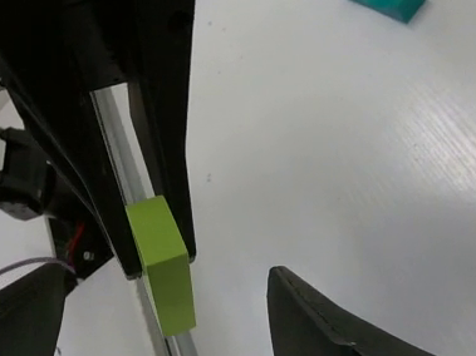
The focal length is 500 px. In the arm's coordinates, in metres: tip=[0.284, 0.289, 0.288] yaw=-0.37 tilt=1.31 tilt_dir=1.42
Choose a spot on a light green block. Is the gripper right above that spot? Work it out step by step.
Light green block: pixel (160, 241)
Going straight down, the gripper lands at: (163, 275)
Error right in the image ~ 0.001 m
Error up in the image ~ 0.010 m
Image right, in the arm's axes = (cos(yaw), sin(yaw)) = (cos(-0.37), sin(-0.37)) = (0.932, -0.362)
Image up, in the arm's axes = (-sin(yaw), cos(yaw)) = (0.362, 0.932)
Move = error right * image right + error up * image up = 0.001 * (0.932, -0.362) + 0.010 * (0.362, 0.932) = (0.005, 0.009) m
New position = tip + move = (0.284, 0.289) + (0.005, 0.009) = (0.289, 0.298) m
Length of the move = sqrt(0.005**2 + 0.009**2) = 0.010 m
Lined up (within 0.02 m)? 0.010 < 0.02, so yes
